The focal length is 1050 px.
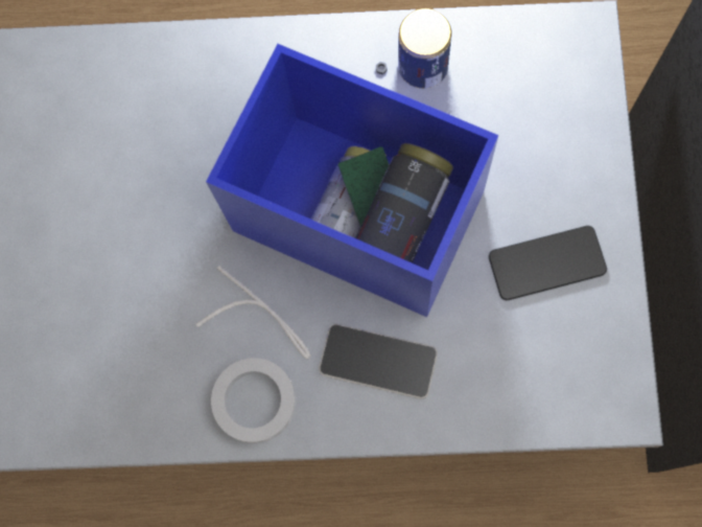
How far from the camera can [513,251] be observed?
4.769 ft

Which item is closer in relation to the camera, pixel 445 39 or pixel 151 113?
pixel 445 39

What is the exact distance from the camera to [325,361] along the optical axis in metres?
1.427

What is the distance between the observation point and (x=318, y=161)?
1.503m

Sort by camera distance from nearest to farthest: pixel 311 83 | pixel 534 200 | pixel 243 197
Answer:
pixel 243 197, pixel 311 83, pixel 534 200

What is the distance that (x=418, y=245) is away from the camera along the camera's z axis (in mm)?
1316

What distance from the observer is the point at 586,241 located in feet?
4.767

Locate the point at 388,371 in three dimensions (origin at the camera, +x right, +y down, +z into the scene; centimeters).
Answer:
(5.0, 14.6, 142.0)

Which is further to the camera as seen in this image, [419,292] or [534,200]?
[534,200]

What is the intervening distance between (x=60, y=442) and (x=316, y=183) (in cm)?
50.0

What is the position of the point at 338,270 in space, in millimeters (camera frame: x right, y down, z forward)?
(-16, 9, 1411)

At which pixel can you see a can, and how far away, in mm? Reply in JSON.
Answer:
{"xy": [424, 48], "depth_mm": 1423}

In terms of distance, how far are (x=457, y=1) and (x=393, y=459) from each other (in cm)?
96.9

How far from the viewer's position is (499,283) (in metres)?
1.443

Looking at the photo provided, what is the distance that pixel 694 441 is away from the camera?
1662mm

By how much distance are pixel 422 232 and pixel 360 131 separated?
0.701 ft

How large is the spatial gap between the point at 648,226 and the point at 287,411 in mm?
840

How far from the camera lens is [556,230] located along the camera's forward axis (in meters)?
1.467

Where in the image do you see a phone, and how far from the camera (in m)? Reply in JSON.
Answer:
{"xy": [547, 262], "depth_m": 1.448}
